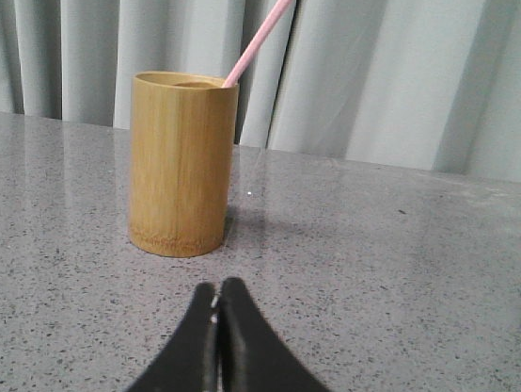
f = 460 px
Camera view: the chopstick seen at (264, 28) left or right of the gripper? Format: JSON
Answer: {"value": "right"}
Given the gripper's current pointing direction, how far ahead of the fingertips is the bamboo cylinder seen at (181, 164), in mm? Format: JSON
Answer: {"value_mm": 211}
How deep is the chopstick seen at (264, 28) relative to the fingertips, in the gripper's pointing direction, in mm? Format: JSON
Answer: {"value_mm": 238}
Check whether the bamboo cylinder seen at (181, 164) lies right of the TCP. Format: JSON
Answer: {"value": false}
